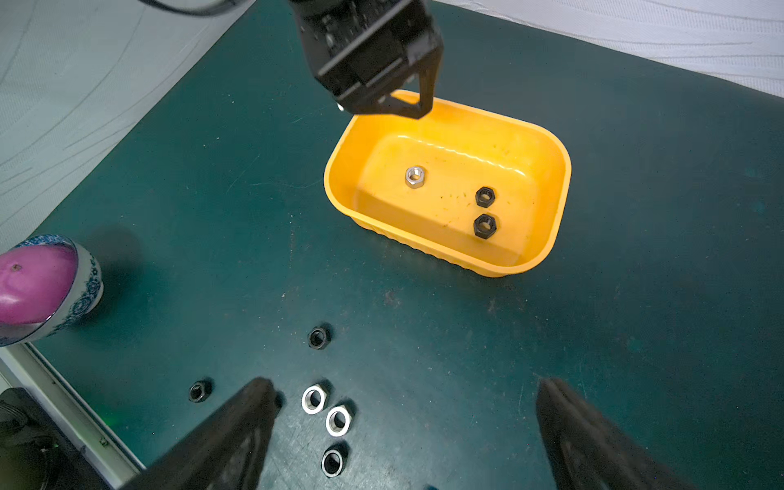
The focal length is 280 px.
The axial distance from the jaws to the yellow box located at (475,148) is 31.3 cm.
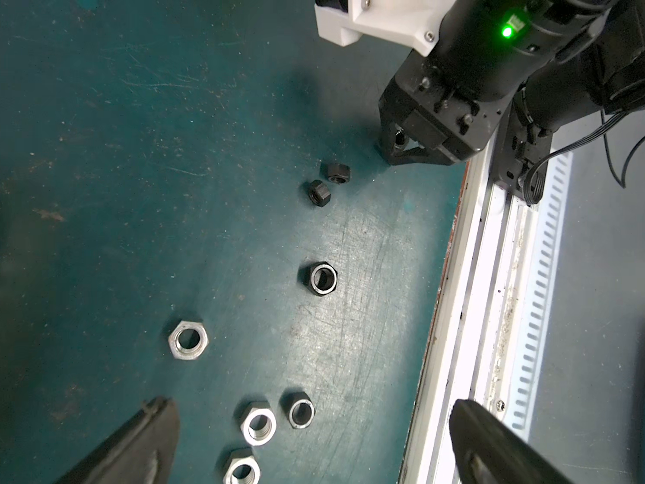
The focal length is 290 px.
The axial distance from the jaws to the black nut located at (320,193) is 15.8 cm.
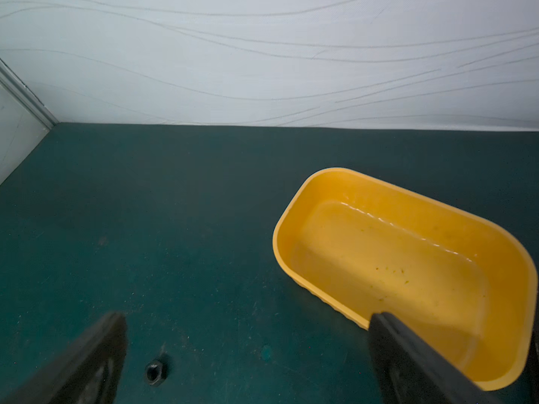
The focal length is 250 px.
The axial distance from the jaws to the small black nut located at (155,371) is 12.7 cm.
